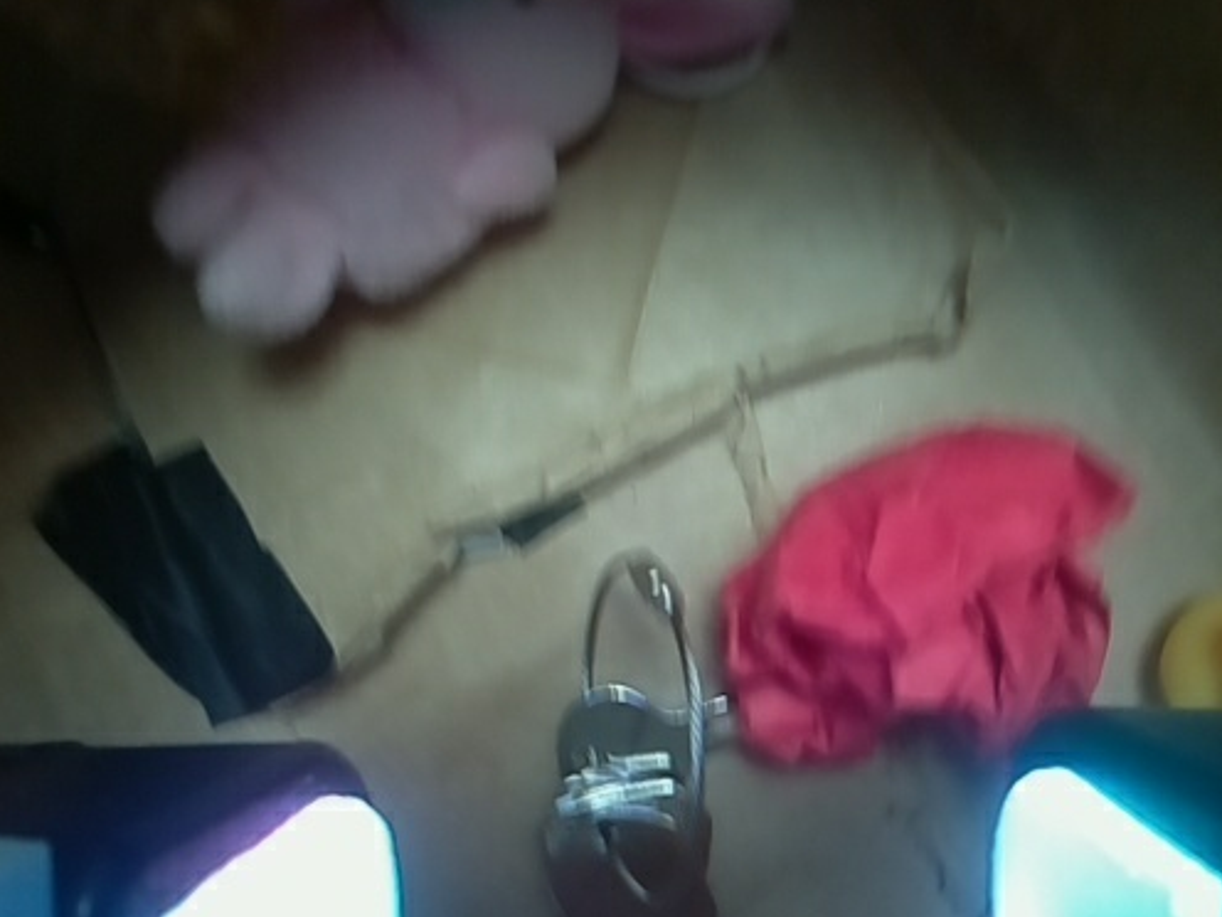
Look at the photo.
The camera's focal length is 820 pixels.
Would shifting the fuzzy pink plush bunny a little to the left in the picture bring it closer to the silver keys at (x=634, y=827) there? no
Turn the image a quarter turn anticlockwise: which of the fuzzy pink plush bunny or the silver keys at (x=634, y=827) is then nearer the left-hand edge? the fuzzy pink plush bunny
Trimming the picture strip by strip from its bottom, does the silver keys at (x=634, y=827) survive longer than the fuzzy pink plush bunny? no
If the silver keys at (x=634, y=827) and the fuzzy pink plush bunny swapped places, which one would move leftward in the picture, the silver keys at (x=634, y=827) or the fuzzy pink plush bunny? the silver keys
